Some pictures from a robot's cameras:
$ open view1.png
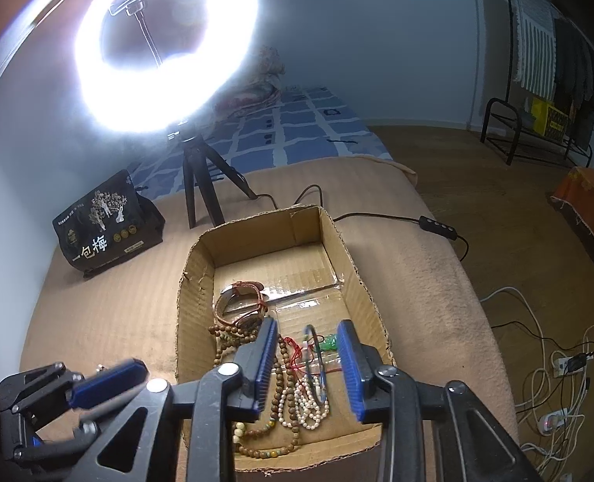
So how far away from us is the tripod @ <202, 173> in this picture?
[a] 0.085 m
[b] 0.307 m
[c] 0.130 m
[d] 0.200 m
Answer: b
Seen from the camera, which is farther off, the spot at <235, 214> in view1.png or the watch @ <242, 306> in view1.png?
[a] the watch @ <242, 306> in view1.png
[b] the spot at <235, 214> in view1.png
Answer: b
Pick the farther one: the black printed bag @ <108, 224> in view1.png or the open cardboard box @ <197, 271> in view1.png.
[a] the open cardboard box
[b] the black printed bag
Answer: b
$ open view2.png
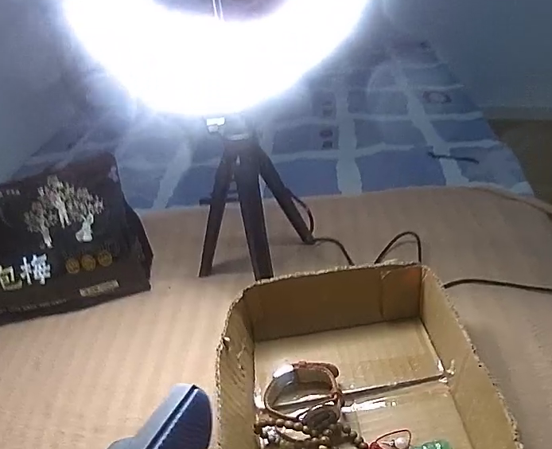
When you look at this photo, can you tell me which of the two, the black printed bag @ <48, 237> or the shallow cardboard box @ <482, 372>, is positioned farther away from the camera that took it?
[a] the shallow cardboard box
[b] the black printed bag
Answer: b
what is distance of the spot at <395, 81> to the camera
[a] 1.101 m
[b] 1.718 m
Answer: a
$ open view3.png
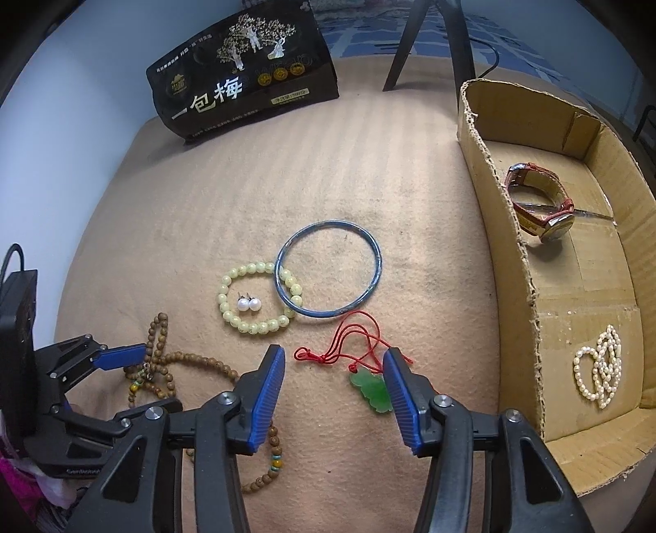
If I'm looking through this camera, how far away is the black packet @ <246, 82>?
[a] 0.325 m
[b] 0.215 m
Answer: b
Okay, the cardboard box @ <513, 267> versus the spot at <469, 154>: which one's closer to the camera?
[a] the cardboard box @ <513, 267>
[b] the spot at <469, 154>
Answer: a
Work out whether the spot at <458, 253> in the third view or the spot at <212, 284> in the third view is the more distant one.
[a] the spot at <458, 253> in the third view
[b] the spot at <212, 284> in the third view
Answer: b
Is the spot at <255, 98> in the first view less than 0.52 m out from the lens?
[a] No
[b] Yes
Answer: a
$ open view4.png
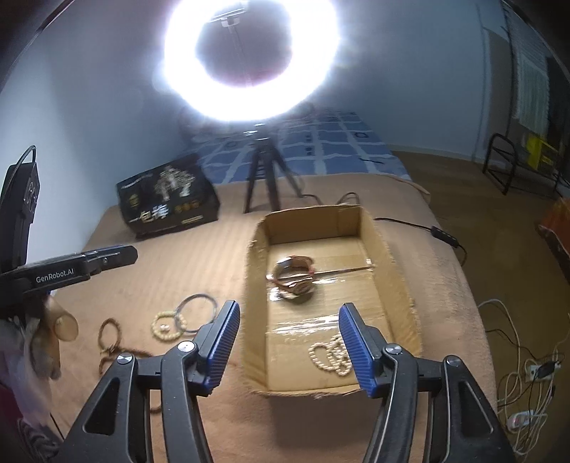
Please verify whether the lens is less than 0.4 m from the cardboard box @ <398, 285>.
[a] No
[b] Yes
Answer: b
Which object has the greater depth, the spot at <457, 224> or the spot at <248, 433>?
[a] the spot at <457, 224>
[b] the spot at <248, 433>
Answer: a
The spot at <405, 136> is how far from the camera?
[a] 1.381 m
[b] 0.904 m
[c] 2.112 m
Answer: a
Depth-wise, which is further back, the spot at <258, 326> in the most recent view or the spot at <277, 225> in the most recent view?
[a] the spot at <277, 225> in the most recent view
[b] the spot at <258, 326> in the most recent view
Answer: a
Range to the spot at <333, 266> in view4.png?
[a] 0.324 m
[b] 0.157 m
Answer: a
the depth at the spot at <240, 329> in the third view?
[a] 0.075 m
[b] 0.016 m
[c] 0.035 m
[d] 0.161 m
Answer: d
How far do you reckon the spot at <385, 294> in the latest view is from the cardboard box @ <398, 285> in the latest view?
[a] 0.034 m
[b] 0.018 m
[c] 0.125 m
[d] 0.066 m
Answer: a
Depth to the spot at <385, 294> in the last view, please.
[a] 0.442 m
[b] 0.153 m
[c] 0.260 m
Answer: c
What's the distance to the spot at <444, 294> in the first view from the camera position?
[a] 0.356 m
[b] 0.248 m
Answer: b
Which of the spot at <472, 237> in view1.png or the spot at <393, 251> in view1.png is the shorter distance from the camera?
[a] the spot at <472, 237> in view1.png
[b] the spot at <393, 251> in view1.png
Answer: b
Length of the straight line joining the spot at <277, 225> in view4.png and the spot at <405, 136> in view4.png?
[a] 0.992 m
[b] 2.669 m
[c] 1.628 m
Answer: c
